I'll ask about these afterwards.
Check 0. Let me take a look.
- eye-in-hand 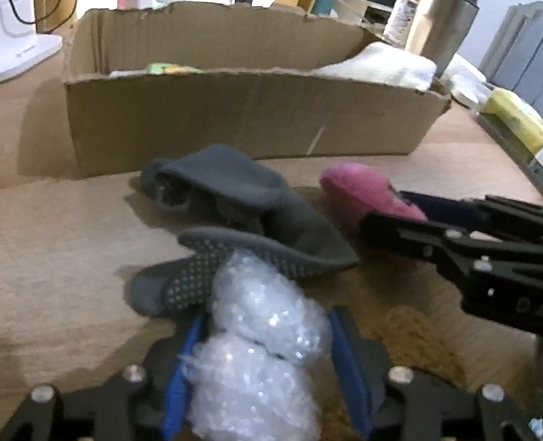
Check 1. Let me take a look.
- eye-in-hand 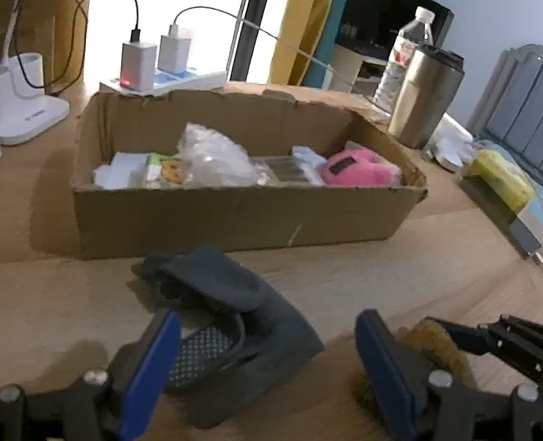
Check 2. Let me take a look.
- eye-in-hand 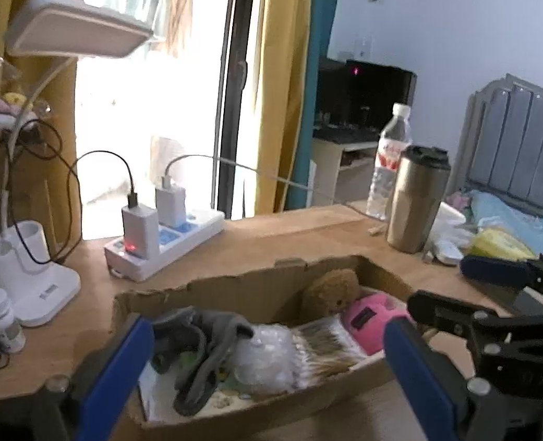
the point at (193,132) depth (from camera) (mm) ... 1663
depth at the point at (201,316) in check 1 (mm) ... 183
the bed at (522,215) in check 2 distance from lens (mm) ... 1575
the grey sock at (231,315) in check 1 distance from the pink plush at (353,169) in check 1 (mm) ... 166
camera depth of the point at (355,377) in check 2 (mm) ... 208
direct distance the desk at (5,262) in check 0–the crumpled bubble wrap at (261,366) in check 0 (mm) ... 133
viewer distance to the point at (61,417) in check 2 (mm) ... 57
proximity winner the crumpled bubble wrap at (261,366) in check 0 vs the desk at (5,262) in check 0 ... crumpled bubble wrap
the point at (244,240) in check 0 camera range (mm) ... 112
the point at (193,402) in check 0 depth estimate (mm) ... 83
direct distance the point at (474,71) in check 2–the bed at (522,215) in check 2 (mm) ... 998
